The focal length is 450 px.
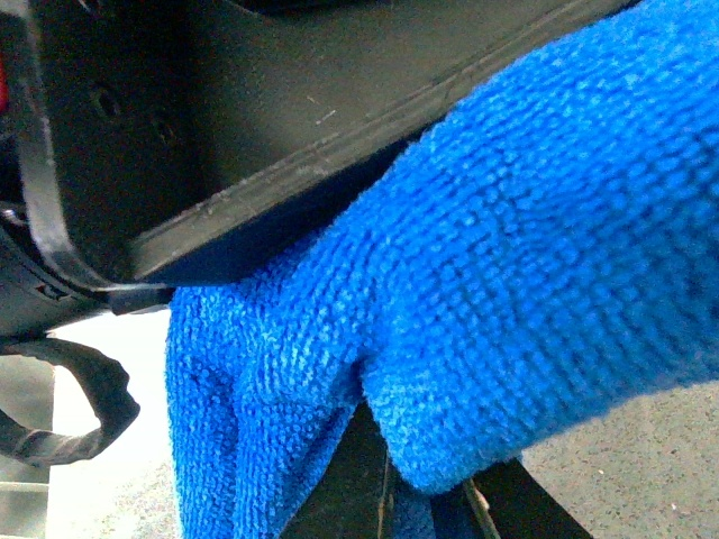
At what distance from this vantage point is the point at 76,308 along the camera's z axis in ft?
0.354

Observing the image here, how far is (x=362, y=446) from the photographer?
0.069m

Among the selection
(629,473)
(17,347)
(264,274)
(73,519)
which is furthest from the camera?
(73,519)

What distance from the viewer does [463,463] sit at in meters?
0.064

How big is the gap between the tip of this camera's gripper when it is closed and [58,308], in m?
0.082

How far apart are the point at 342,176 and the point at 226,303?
0.126 ft

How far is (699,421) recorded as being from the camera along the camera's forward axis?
0.336 metres

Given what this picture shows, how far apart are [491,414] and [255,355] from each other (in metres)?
0.042

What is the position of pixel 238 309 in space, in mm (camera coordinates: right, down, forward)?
(-23, 6, 85)

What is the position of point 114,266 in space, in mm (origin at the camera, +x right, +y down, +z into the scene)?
(-35, -1, 64)

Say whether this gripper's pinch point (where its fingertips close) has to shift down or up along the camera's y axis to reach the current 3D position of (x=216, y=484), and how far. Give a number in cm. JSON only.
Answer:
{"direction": "down", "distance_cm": 2.3}

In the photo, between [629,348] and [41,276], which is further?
[41,276]

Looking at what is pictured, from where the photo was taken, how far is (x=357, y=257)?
6.3cm

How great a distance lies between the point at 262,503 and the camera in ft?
0.287

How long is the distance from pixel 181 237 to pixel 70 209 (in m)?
0.015

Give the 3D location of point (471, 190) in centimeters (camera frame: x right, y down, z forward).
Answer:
(1.4, -1.1, 5.7)

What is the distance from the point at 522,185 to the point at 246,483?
0.076 meters

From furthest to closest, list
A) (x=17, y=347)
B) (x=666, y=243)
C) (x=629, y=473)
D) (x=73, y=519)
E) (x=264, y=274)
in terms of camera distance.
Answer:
(x=73, y=519) → (x=629, y=473) → (x=17, y=347) → (x=264, y=274) → (x=666, y=243)

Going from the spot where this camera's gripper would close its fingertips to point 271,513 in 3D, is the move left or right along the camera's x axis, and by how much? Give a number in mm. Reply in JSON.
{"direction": "left", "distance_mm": 25}

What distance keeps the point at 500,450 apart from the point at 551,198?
0.035 meters

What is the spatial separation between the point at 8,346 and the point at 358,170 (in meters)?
0.116

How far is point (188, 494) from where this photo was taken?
0.325 feet

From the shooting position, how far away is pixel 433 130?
2.39 inches

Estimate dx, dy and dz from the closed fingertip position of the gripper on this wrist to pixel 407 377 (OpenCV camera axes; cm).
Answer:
(-0.1, -0.8, -3.7)

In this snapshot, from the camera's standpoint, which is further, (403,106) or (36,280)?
(36,280)

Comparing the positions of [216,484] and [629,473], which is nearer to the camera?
[216,484]

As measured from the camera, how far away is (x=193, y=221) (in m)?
0.064
